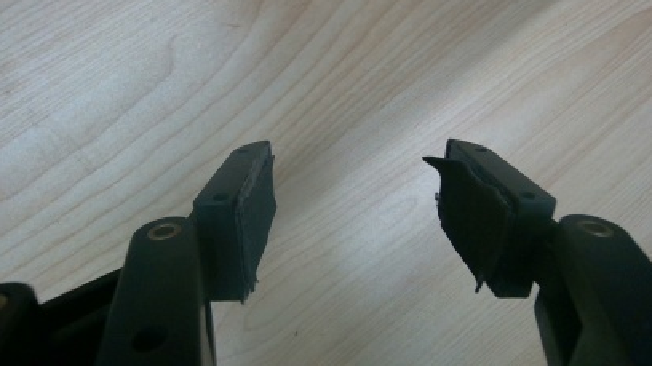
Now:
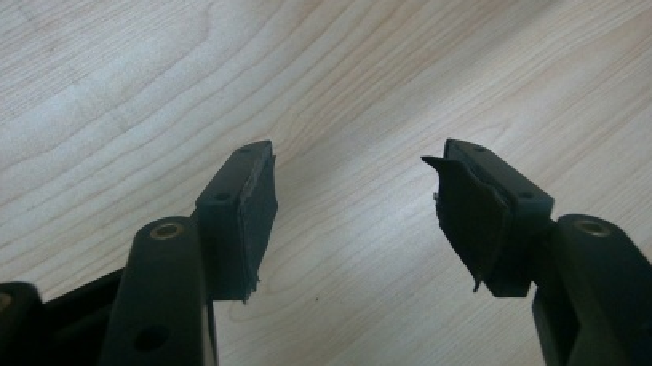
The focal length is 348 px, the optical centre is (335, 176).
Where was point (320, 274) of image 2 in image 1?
[298, 308]
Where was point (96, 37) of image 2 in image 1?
[55, 77]
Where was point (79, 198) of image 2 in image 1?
[45, 245]
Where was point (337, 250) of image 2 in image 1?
[315, 282]
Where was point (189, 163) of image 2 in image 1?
[158, 203]
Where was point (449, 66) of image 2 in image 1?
[424, 89]
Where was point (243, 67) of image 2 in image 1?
[210, 101]
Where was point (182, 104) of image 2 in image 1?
[149, 142]
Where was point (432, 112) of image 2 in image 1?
[407, 137]
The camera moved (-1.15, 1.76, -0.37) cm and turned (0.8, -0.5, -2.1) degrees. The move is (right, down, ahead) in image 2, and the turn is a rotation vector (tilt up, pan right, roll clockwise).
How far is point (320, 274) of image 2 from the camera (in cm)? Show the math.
Same point in image 1: (298, 308)
Lens distortion: small
With the camera's turn undone = (298, 308) rotated by (-0.8, 0.5, 2.1) degrees = (296, 312)
Parallax in y = 312 - 274 = 38 px
Pixels from centre = 312 - 176 = 136 px
Depth = (focal length · move down - pixels from centre · move ahead) / parallax = (348 · 1.76 - 136 · (-0.37)) / 38 = (612.48 - (-50.32)) / 38 = 662.8 / 38 = 17.4 cm
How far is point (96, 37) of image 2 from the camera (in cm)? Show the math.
Same point in image 1: (55, 77)
Lens distortion: small
With the camera's turn undone = (55, 77) rotated by (-0.8, 0.5, 2.1) degrees = (65, 73)
Parallax in y = 73 - 37 = 36 px
Pixels from centre = 73 - 176 = -103 px
Depth = (focal length · move down - pixels from centre · move ahead) / parallax = (348 · 1.76 - (-103) · (-0.37)) / 36 = (612.48 - 38.11) / 36 = 574.37 / 36 = 16.0 cm
